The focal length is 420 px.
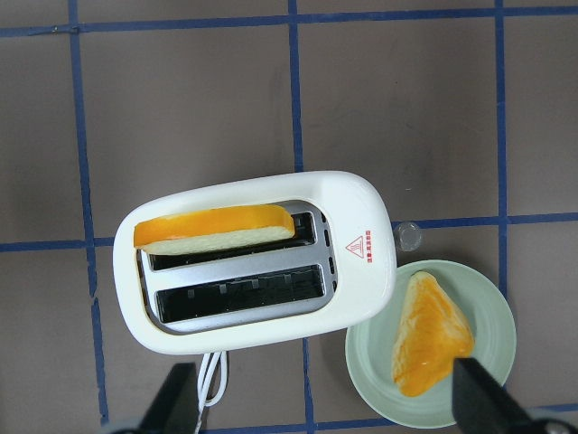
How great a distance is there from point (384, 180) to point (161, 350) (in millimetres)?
304

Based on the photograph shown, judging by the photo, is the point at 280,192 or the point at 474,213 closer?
the point at 280,192

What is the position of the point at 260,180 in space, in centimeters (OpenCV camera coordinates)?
(-2.7, -2.7, 33.3)

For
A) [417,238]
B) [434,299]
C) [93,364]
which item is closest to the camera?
[417,238]

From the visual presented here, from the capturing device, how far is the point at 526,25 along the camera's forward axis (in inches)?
19.01

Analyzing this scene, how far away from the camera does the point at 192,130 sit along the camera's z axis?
1.564 feet

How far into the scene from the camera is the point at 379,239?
0.327 metres

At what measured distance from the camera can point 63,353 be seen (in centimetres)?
49.3

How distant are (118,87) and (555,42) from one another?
50.8 centimetres

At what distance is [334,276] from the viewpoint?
1.084 ft

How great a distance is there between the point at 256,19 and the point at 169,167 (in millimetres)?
194

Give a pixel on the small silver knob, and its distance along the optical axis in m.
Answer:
(410, 236), 0.351 m

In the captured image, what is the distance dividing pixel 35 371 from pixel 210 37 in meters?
0.441

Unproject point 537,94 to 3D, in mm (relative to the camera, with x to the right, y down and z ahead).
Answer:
(287, -141, 490)

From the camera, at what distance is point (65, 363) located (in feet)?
1.621

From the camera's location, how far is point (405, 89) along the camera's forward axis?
0.484 metres

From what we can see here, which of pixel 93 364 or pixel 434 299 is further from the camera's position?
pixel 93 364

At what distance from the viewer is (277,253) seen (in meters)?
0.330
